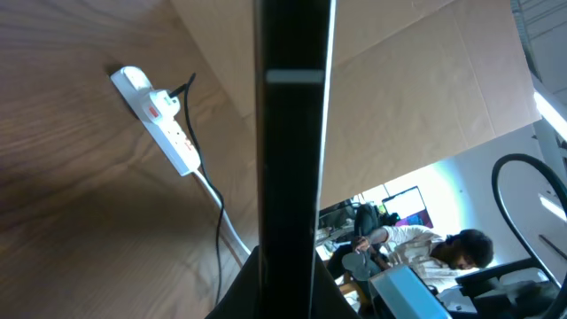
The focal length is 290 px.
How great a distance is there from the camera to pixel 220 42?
2.832ft

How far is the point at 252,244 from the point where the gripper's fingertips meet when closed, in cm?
58.7

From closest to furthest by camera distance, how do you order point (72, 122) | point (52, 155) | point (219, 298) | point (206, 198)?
point (52, 155), point (72, 122), point (219, 298), point (206, 198)

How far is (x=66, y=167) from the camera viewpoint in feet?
1.10

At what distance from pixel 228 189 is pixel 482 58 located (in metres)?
0.76

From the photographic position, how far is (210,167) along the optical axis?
63.5 cm

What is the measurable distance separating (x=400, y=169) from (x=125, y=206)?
2.607 feet

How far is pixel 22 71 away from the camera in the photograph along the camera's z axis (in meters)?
0.34

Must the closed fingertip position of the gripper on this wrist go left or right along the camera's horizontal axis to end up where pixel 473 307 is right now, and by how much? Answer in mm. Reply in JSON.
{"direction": "right", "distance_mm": 176}

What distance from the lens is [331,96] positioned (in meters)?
0.87

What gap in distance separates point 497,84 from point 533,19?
2.59m

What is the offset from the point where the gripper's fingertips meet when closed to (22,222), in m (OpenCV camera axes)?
(-0.252, 0.027, 0.179)

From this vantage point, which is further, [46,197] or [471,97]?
[471,97]

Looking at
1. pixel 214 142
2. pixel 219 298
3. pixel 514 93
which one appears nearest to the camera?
pixel 219 298

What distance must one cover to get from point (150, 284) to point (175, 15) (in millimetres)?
751

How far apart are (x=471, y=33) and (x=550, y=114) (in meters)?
2.92

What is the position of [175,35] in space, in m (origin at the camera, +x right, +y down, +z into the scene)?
(-0.295, -0.333, 0.767)

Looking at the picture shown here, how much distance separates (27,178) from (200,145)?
35.5cm

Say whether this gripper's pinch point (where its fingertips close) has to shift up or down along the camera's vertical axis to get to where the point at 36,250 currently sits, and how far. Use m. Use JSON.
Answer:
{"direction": "down", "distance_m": 0.053}

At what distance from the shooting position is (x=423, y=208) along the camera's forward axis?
2.86 metres

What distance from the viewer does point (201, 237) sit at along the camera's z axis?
50.4cm

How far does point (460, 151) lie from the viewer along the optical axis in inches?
34.67

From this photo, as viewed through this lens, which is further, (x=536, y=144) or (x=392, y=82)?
(x=536, y=144)

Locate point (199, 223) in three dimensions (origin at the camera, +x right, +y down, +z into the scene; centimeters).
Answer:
(-15.5, 11.4, 51.7)

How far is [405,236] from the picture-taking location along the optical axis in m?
2.05

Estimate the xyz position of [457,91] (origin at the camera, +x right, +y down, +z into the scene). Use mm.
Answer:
(492, -196, 819)

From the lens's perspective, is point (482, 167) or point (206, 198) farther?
point (482, 167)
